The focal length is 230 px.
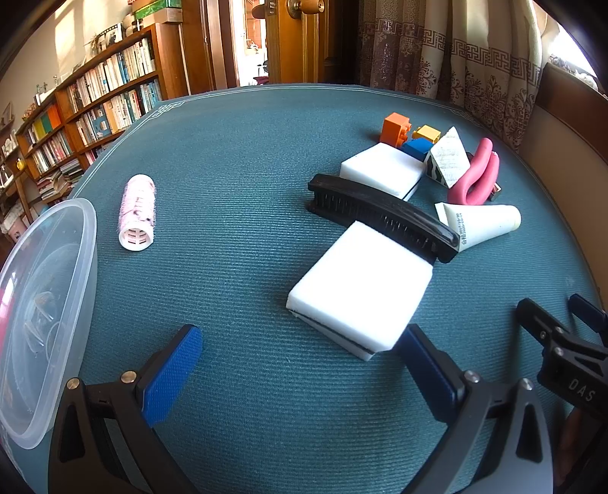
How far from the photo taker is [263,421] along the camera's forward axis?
8.3 centimetres

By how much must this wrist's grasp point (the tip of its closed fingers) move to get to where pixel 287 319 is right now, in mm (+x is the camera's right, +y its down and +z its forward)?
(-5, -6, -19)

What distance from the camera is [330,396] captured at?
9.0 cm

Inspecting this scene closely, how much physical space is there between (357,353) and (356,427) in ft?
0.115

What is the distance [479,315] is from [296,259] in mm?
118

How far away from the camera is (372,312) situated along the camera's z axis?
0.288ft

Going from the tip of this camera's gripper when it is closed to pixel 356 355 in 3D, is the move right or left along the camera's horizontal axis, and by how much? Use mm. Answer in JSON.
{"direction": "right", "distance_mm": 26}

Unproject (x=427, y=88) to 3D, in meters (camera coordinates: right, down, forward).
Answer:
(0.313, -0.419, 0.390)

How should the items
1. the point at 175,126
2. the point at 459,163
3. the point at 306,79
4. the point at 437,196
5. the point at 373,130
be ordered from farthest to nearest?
1. the point at 306,79
2. the point at 175,126
3. the point at 373,130
4. the point at 437,196
5. the point at 459,163

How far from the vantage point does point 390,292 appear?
0.093 m

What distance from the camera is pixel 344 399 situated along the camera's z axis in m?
0.088

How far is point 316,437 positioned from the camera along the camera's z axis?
0.257ft

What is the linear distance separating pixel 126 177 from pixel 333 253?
0.821 feet

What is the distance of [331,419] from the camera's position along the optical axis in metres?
0.083

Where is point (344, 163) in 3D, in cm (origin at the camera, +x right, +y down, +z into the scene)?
(3.0, -6.3, 14.4)

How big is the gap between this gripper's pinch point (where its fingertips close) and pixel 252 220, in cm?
7.0

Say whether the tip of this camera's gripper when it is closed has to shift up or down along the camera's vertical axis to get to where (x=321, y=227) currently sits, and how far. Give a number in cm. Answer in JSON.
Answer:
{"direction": "up", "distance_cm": 5.5}

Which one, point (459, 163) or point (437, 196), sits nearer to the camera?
point (459, 163)

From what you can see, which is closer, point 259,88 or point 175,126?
point 175,126

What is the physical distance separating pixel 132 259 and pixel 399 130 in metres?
0.252

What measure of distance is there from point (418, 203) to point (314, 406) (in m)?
0.156

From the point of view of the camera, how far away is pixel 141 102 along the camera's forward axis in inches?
30.14

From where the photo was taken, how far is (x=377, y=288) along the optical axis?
94 millimetres

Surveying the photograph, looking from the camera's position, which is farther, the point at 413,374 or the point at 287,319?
the point at 287,319

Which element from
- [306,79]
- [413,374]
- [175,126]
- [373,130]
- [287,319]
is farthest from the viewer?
[306,79]

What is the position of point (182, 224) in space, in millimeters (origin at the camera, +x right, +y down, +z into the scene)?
(-84, -25, 150)

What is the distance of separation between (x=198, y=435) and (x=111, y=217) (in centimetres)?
19.4
